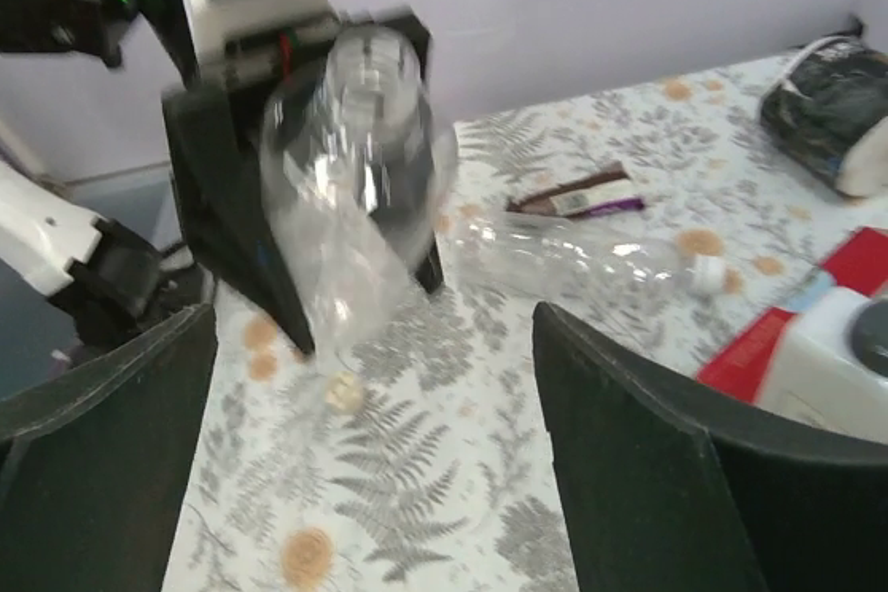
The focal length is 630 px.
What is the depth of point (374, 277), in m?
0.23
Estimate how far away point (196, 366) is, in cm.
13.2
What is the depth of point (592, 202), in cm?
57.9
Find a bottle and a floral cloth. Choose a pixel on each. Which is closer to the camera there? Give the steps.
Bottle: pixel (549, 258), depth ≈ 57.4 cm
Floral cloth: pixel (408, 505), depth ≈ 45.6 cm
Compare the depths: 45.6 < 57.4
Answer: floral cloth
